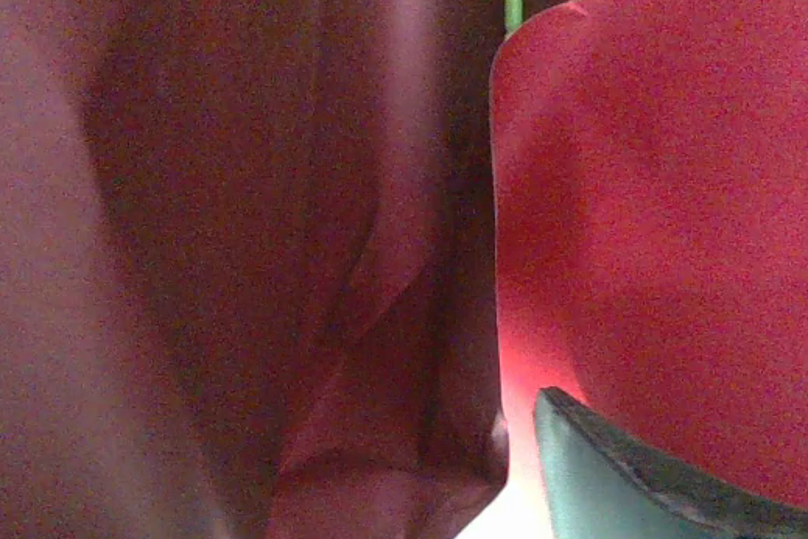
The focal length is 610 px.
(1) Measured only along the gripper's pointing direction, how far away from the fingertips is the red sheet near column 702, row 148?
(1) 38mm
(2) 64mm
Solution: (1)
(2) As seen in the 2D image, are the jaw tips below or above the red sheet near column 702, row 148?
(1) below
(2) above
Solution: (1)
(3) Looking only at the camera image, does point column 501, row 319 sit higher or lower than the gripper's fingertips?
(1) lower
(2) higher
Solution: (2)
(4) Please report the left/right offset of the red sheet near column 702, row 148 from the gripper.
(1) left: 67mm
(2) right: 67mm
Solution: (2)
